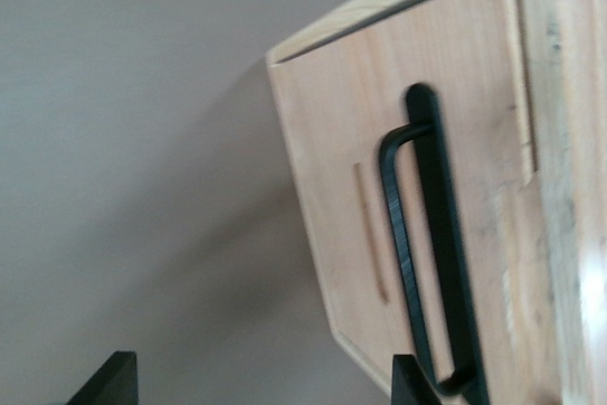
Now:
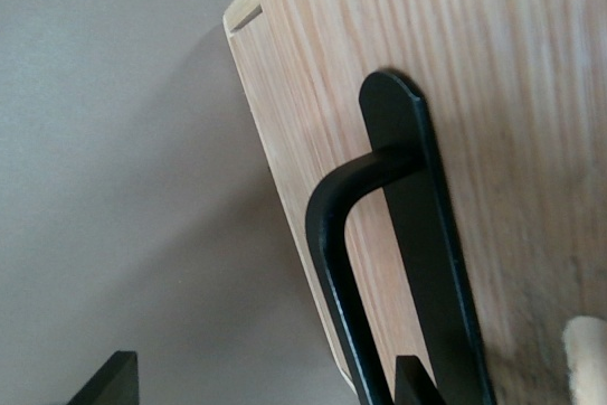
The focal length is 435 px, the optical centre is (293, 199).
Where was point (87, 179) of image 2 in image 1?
[155, 167]
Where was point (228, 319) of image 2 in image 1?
[249, 287]
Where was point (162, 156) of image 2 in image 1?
[211, 154]
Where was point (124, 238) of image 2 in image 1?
[177, 215]
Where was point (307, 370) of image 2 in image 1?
[308, 337]
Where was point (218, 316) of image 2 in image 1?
[242, 283]
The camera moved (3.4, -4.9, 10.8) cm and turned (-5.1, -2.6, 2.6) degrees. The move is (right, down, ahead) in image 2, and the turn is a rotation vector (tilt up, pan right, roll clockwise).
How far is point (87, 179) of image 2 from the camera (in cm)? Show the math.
Same point in image 1: (155, 167)
Lens distortion: small
Corrected for the turn = (155, 167) rotated by (5.1, 2.6, -2.6) degrees = (173, 134)
Disparity in x = 173 - 87 = 86 px
Pixels from centre = 173 - 293 = -120 px
Depth = (focal length * move right - pixels from centre * move ahead) / disparity = (435 * 3.4 - (-120) * 10.8) / 86 = (1479 - (-1296)) / 86 = 2775 / 86 = 32.3 cm
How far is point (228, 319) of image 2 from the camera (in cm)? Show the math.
Same point in image 1: (249, 287)
Lens distortion: small
Corrected for the turn = (249, 287) rotated by (5.1, 2.6, -2.6) degrees = (272, 249)
Disparity in y = 249 - 319 = -70 px
Pixels from centre = 249 - 199 = 50 px
Depth = (focal length * move down - pixels from centre * move ahead) / disparity = (435 * (-4.9) - 50 * 10.8) / (-70) = (-2131.5 - 540) / (-70) = -2671.5 / (-70) = 38.2 cm
